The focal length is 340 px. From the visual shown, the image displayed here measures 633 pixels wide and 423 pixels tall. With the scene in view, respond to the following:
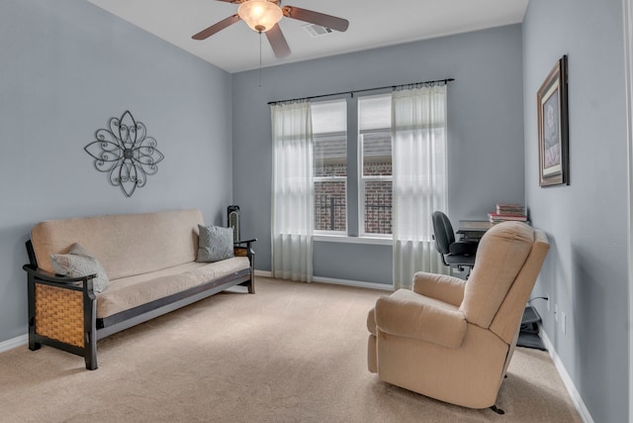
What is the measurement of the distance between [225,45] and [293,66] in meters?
0.99

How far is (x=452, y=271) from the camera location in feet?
13.1

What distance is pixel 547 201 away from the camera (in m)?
2.71

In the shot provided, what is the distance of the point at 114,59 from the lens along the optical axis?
3576 mm

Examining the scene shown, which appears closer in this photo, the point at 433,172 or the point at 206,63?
the point at 433,172

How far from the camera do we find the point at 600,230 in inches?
64.7

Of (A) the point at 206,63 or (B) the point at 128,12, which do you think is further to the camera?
(A) the point at 206,63

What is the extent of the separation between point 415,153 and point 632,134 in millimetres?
2852

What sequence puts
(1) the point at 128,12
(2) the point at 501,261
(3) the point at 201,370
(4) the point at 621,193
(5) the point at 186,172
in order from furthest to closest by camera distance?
(5) the point at 186,172 → (1) the point at 128,12 → (3) the point at 201,370 → (2) the point at 501,261 → (4) the point at 621,193

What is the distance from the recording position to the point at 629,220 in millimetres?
1327

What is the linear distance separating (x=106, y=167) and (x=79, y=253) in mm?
1101

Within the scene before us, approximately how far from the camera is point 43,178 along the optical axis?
2977mm

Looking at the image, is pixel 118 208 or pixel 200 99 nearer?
pixel 118 208

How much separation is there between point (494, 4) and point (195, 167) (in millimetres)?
3911

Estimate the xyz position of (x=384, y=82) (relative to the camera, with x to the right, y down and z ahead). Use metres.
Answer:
(0.86, -1.62, 4.35)

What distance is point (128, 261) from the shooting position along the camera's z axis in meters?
3.37

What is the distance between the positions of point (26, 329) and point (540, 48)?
491cm

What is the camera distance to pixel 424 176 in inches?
161

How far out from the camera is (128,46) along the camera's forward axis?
372 cm

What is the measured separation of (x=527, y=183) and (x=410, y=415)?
285 centimetres

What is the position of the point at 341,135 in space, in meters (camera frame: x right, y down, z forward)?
(0.34, -1.03, 4.64)

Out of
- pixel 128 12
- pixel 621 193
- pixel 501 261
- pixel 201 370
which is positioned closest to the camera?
pixel 621 193

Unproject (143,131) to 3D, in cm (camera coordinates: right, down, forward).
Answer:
(-197, -91, 392)
